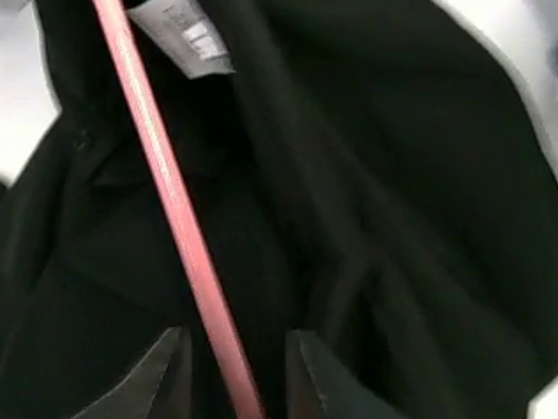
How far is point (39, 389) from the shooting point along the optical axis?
30.1cm

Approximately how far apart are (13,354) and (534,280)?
231 mm

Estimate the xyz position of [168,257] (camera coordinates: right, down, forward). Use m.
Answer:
(-0.049, 0.021, 0.306)

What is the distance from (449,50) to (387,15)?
29 millimetres

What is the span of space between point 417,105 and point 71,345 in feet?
0.60

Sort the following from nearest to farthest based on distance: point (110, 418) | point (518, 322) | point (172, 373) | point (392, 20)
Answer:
point (110, 418), point (172, 373), point (392, 20), point (518, 322)

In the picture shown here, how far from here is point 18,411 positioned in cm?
29.7

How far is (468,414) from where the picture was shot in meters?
0.27

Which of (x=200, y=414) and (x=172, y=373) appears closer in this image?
(x=172, y=373)

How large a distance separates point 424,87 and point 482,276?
86 mm

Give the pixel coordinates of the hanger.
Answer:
(135,94)

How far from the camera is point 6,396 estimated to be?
0.30 m

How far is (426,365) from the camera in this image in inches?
10.23

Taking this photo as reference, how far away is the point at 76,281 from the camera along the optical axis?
0.32 metres

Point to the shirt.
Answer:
(378, 200)

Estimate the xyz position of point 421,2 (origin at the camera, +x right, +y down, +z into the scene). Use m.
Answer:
(0.051, -0.074, 0.257)

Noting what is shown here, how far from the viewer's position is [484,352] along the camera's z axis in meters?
0.28

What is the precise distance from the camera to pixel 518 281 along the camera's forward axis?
0.30m

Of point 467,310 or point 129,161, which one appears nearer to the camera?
point 467,310
